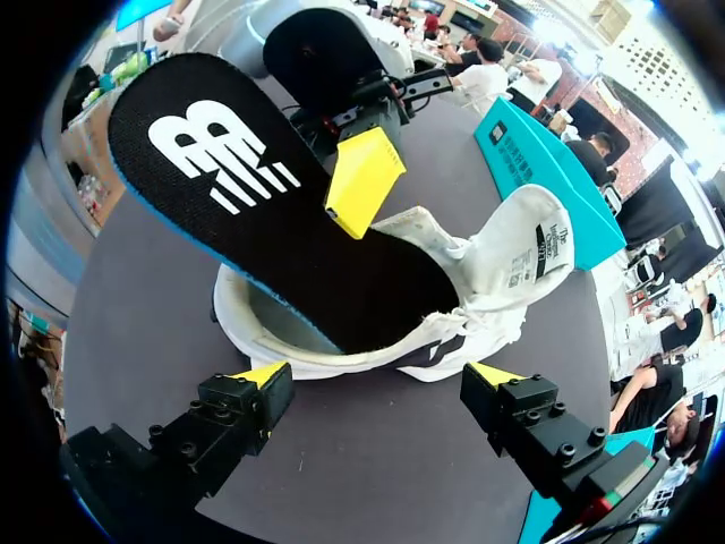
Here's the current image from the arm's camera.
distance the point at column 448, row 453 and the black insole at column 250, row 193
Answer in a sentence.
The point at column 448, row 453 and the black insole at column 250, row 193 are 260 mm apart.
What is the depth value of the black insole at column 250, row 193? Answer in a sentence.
In camera coordinates, the black insole at column 250, row 193 has a depth of 63 mm.
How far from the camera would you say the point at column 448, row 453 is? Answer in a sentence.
Along the camera's viewing axis, the point at column 448, row 453 is 185 mm out.
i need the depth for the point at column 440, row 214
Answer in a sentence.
Measured from the camera, the point at column 440, row 214 is 320 mm away.
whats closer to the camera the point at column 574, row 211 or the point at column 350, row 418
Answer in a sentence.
Between the point at column 574, row 211 and the point at column 350, row 418, the one more in the foreground is the point at column 350, row 418.
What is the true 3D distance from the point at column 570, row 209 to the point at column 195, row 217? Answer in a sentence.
The point at column 570, row 209 and the point at column 195, row 217 sit about 422 mm from each other.
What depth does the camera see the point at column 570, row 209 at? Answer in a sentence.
From where the picture was taken, the point at column 570, row 209 is about 271 mm away.
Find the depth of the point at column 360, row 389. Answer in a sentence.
The distance from the camera to the point at column 360, row 389 comes out to 194 mm.
